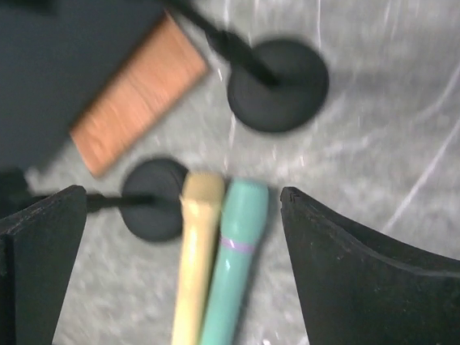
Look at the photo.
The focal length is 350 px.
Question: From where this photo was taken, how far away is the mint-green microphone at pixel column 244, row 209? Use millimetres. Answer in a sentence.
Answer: Looking through the camera, the mint-green microphone at pixel column 244, row 209 is about 349 millimetres away.

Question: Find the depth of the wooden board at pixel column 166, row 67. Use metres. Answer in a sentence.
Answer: The distance from the camera to the wooden board at pixel column 166, row 67 is 0.442 metres.

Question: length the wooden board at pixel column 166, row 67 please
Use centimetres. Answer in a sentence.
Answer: Based on the photo, the length of the wooden board at pixel column 166, row 67 is estimated at 21.8 centimetres.

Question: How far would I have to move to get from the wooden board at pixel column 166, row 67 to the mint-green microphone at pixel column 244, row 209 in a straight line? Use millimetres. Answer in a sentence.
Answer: In the real scene, the wooden board at pixel column 166, row 67 and the mint-green microphone at pixel column 244, row 209 are separated by 205 millimetres, point to point.

